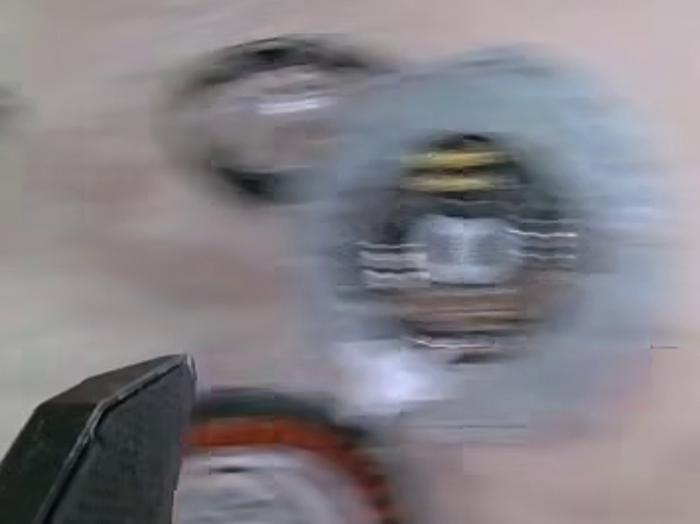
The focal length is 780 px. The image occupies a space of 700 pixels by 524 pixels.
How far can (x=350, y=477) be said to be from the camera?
0.161 m

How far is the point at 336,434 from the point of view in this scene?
0.164 metres

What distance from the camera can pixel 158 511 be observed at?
3.47 inches

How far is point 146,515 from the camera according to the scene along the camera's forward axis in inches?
3.31
